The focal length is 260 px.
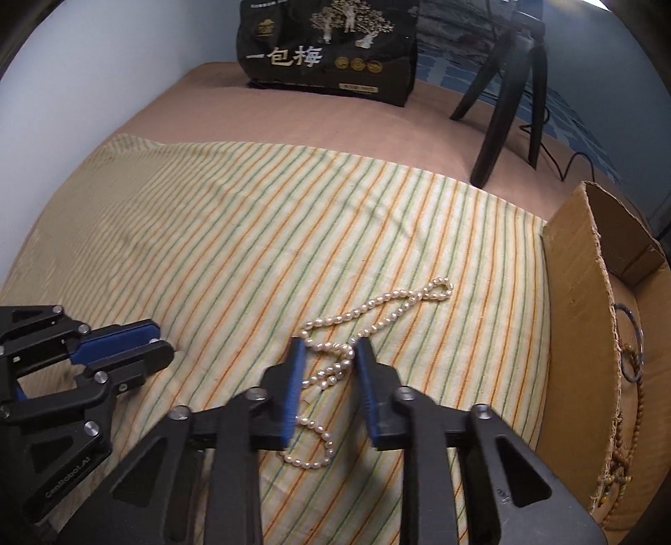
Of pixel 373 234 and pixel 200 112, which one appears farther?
pixel 200 112

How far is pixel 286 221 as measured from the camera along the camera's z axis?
15.9cm

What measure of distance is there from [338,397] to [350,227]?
0.097 metres

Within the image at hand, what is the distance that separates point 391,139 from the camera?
20.9 centimetres

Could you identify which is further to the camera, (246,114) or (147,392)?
(246,114)

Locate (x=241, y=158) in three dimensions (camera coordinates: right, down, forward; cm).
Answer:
(-7.5, -10.2, 19.2)

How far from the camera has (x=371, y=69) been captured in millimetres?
217

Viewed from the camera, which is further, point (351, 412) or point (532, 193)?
point (532, 193)

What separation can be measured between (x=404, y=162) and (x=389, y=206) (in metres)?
0.062

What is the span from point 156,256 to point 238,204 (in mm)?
69

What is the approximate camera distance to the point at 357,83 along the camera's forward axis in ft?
0.783

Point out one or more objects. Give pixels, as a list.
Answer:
- black bag [327, 50]

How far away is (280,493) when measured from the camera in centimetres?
8.7

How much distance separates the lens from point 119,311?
0.130 m

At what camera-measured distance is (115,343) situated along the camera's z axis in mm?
100

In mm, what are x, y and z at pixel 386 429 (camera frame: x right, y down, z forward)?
(16, 44, 65)

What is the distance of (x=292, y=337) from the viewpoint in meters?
0.118

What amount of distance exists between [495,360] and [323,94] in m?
0.326
